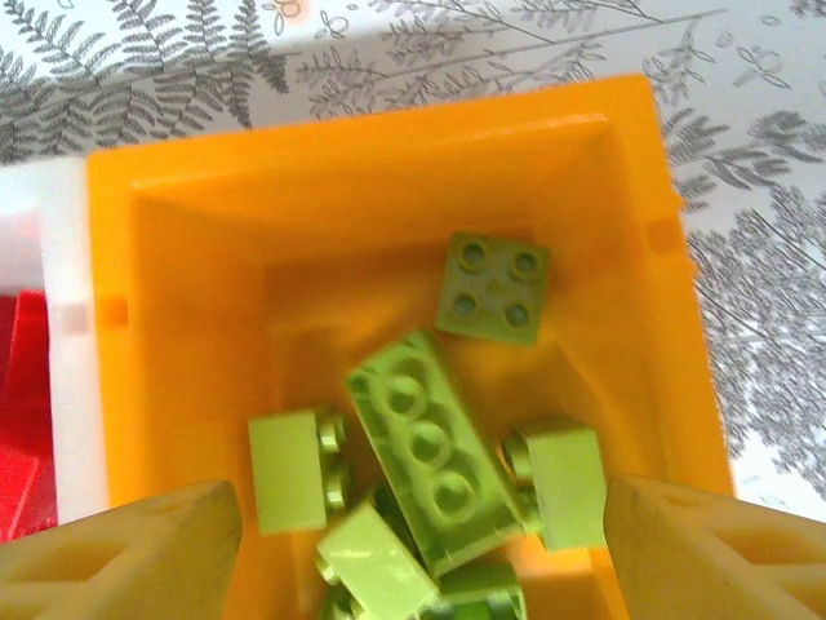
**If the gripper stays where it is, which is closer to its fingertips, the light-green block at (x=363, y=556) or the orange container at (x=262, y=257)?**
the light-green block

**vertically in the picture, does the small light green lego at (x=494, y=284) go down or up to reach the light-green block at (x=363, y=556)?**
down

**Horizontally in the image, which side of the gripper is the small light green lego at (x=494, y=284) on?**
right

